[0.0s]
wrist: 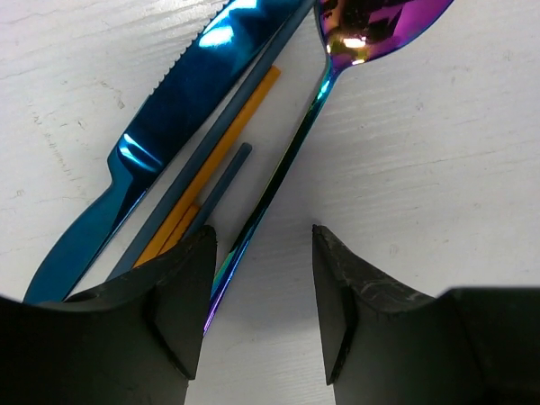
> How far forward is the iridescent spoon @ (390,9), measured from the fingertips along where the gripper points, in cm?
3.4 cm.
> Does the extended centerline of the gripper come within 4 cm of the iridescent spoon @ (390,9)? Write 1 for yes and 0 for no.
0
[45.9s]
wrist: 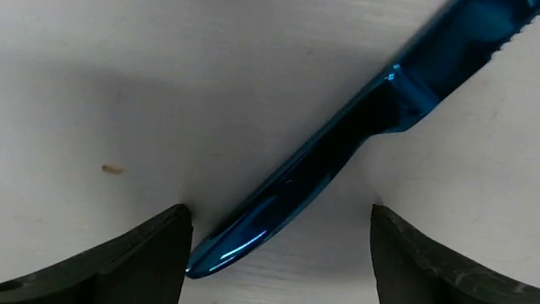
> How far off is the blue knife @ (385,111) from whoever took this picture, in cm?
11.9 cm.
